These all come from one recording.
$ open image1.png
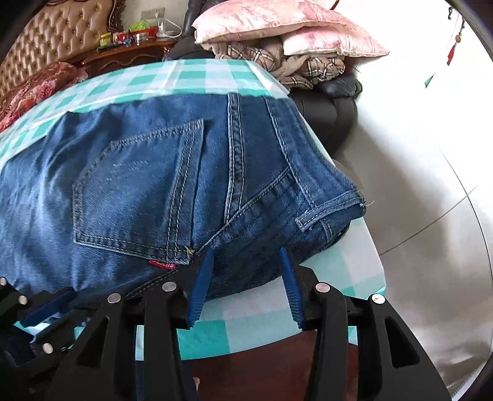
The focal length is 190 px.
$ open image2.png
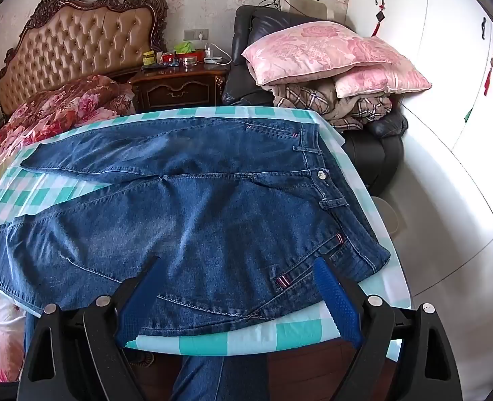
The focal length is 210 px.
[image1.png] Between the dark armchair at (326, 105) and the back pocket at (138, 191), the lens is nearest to the back pocket.
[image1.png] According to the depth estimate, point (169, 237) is 13.2 centimeters from the camera.
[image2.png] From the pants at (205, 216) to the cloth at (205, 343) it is 17.2 centimeters.
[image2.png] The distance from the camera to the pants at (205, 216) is 29.3 centimeters.
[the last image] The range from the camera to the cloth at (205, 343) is 19.3 centimeters.
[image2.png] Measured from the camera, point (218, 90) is 107.0 centimeters away.
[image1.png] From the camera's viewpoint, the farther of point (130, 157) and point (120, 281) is point (130, 157).
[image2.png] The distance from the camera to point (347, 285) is 8.2 centimeters.
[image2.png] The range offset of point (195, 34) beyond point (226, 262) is 84.7 centimeters.
